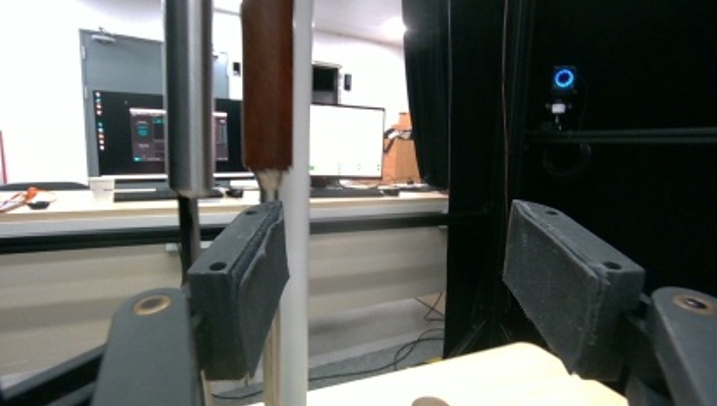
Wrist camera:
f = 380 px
Quick one: depth of the dark wooden handle at (269, 84)?
[1] 12 centimetres [2] 18 centimetres [3] 26 centimetres
=> [1]
distance camera the steel handle at (189, 91)
[1] 7 centimetres [2] 13 centimetres [3] 24 centimetres
=> [2]
Please identify which of pixel (466, 89) and pixel (340, 306) is nearest the camera.
[1] pixel (466, 89) [2] pixel (340, 306)
=> [1]
How far is pixel (477, 158) from where the picture was taken?
[1] 136 centimetres [2] 239 centimetres
=> [1]
From the camera, how far is pixel (551, 65)?
[1] 126 centimetres [2] 190 centimetres
=> [1]
From where the camera stands, is pixel (510, 361) or pixel (681, 134) closer?
[1] pixel (510, 361) [2] pixel (681, 134)
=> [1]
